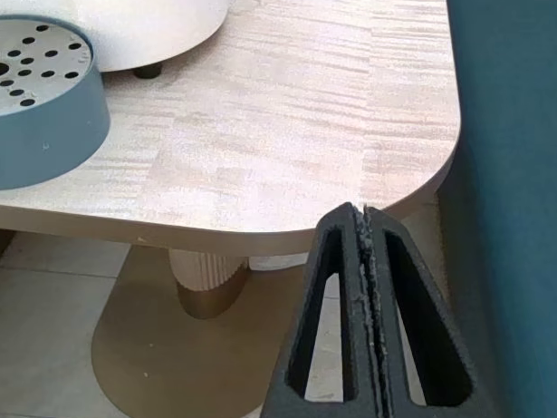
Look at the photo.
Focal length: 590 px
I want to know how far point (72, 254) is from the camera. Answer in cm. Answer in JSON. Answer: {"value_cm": 129.0}
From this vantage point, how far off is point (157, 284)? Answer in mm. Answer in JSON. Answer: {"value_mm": 1224}
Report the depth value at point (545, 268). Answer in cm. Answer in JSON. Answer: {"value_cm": 73.6}
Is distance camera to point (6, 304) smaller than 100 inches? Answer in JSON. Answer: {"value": true}
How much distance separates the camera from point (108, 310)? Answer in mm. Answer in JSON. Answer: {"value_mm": 1180}
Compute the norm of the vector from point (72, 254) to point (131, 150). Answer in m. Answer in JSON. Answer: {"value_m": 0.989}
